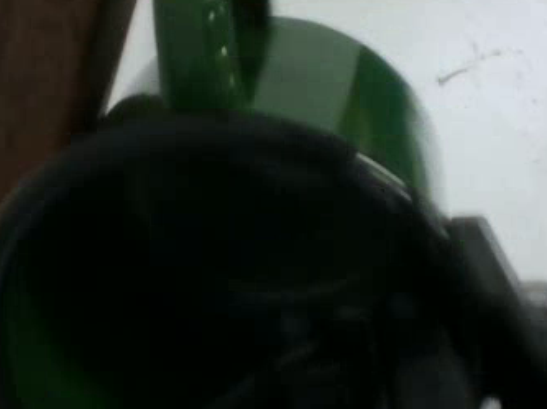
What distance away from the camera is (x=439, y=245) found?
0.526 feet

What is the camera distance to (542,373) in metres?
0.130

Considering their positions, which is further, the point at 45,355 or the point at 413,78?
the point at 413,78

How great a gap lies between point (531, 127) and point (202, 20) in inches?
11.90

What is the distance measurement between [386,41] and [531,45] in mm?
84

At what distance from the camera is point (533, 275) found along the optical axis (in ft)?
1.207

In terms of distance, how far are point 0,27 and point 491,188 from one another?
260 millimetres

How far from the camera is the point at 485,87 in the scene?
1.445 feet

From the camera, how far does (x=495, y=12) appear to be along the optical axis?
487 mm

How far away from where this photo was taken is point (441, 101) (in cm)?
42.3

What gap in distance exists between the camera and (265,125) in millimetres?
153

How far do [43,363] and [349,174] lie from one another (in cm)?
7.2

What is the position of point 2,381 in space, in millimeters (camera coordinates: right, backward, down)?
(-47, -175, 31)

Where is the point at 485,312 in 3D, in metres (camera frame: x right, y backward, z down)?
(0.032, -0.151, 0.016)

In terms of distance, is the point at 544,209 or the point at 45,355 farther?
the point at 544,209

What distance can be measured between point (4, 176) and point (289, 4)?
25.6 cm

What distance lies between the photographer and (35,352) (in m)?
0.185

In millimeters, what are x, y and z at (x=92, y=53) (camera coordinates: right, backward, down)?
(-32, -175, -27)

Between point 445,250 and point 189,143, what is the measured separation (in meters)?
0.045

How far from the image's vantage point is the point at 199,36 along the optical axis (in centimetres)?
15.6
